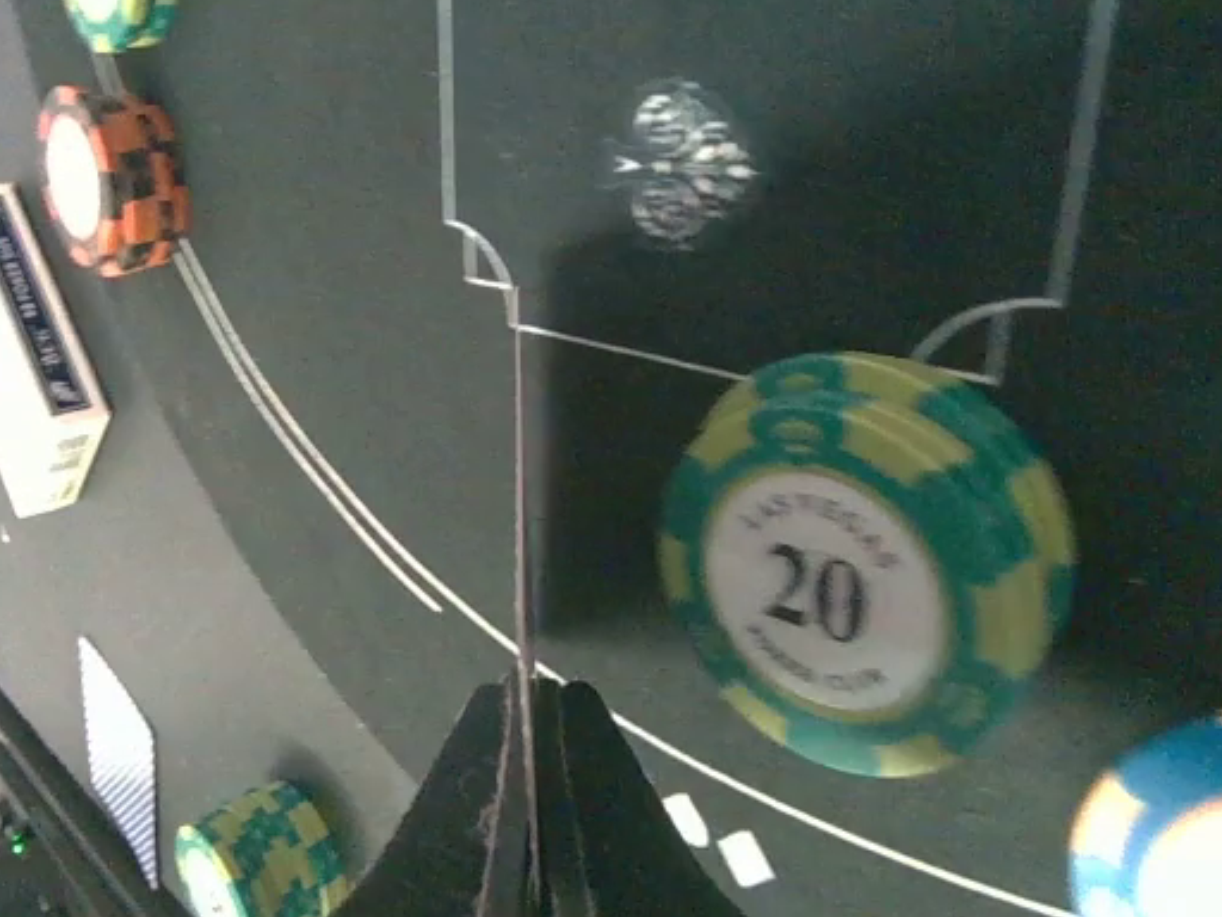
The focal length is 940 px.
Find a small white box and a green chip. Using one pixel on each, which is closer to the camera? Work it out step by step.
Small white box: pixel (22, 359), depth ≈ 27.5 cm
Green chip: pixel (860, 605), depth ≈ 9.2 cm
Comparison: 9.2 < 27.5
Closer to the camera: green chip
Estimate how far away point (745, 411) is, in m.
0.099
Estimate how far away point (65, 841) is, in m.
0.429
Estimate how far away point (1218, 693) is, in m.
0.083
